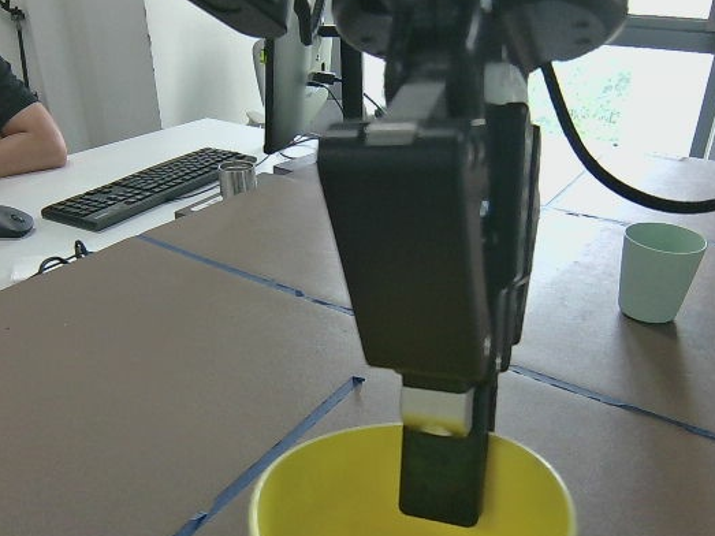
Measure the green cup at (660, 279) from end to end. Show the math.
True size ≈ 10.0 cm
Endpoints: (655, 321), (667, 224)
Apparent size = √((667 - 655)² + (321 - 224)²) = 98 px
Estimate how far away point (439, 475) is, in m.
0.172
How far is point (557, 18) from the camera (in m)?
0.164
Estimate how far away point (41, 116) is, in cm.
131.8
